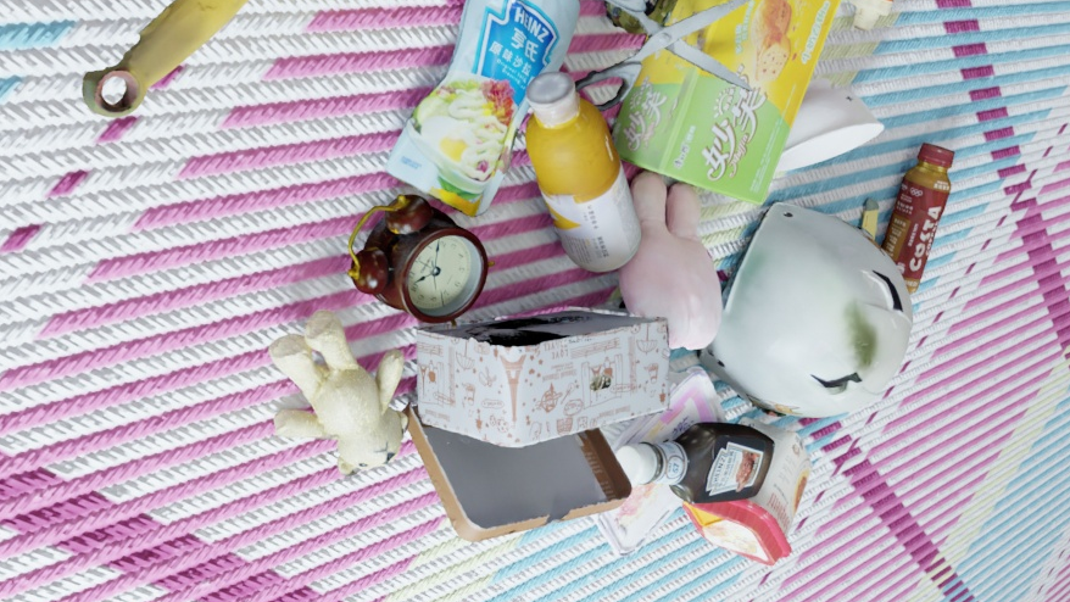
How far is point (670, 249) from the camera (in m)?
0.974
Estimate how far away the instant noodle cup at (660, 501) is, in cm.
109.7
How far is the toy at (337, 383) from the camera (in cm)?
81.1
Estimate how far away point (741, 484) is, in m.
1.170
